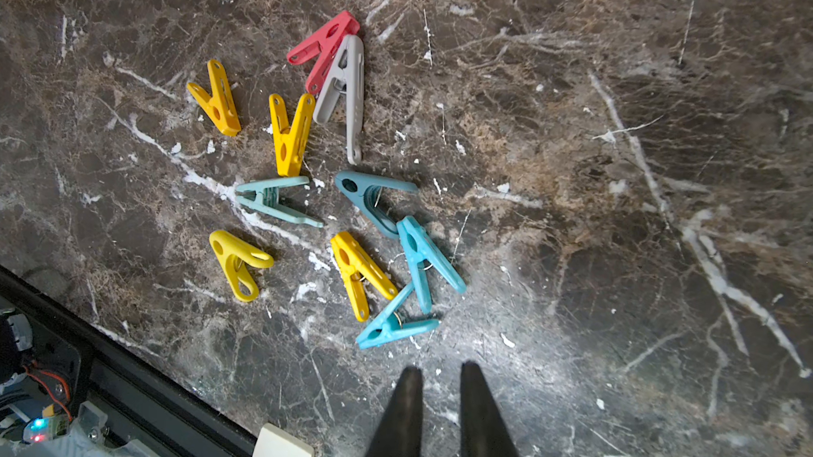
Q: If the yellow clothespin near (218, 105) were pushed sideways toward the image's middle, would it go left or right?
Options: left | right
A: right
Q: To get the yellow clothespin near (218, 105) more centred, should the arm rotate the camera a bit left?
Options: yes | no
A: yes
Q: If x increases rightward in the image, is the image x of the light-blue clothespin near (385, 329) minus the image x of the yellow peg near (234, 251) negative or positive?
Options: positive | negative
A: positive
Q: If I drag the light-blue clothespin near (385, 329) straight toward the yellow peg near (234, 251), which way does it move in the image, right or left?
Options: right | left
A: left
